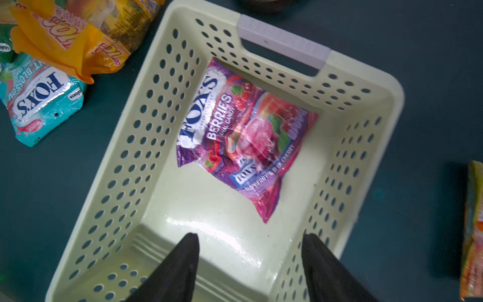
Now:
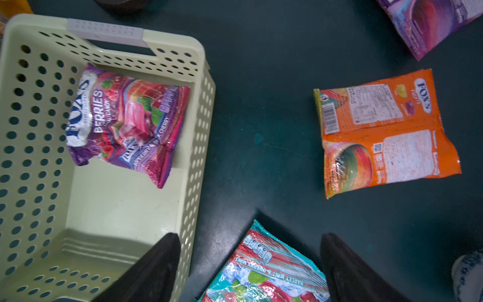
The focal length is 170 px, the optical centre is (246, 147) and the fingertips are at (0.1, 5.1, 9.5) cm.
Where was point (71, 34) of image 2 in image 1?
[232, 31]
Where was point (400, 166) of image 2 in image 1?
out of view
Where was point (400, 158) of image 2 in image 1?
out of view
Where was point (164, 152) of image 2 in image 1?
[276, 182]
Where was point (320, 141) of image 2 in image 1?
[462, 223]
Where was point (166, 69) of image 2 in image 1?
[302, 90]
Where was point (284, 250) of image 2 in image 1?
out of view
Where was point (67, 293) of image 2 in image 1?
out of view
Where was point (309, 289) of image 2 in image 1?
out of view
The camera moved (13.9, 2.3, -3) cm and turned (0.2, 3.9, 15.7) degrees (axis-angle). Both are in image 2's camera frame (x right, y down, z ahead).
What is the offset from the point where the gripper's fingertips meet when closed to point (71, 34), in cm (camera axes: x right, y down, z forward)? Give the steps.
Match in image 1: (232, 31)
Lens distortion: small
Without the rotation = (232, 31) rotated by (-0.2, -3.9, -15.7) degrees = (189, 40)
Disparity in x = 189 - 71 = 118 px
Pixels from centre = 189 - 246 = -57 px
Depth = (focal length · move right - pixels from centre · move ahead) / disparity = (170 · 13.9 - (-57) · (-3)) / 118 = (2363 - 171) / 118 = 2192 / 118 = 18.6 cm
Right of the camera ≈ -19.4 cm
Down from the camera ≈ -11.5 cm
Offset = (right, down, depth) - fingertips = (-19.4, -11.5, 18.6) - (0.1, 5.1, 9.5) = (-19.5, -16.6, 9.1) cm
Is that point where the fingertips would close? no
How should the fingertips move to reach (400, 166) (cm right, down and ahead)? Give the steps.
Match in image 1: out of view, so can't triangulate
Estimated depth ≈ 22.1 cm
Right of the camera = (x - centre x) · depth / focal length = (400 - 246) · 22.1 / 170 = 20.0 cm
Down from the camera = (y - centre y) · depth / focal length = (166 - 147) · 22.1 / 170 = 2.5 cm
Offset = (right, down, depth) - fingertips = (20.0, 2.5, 22.1) - (0.1, 5.1, 9.5) = (19.9, -2.6, 12.6) cm
Is that point where the fingertips would close? no
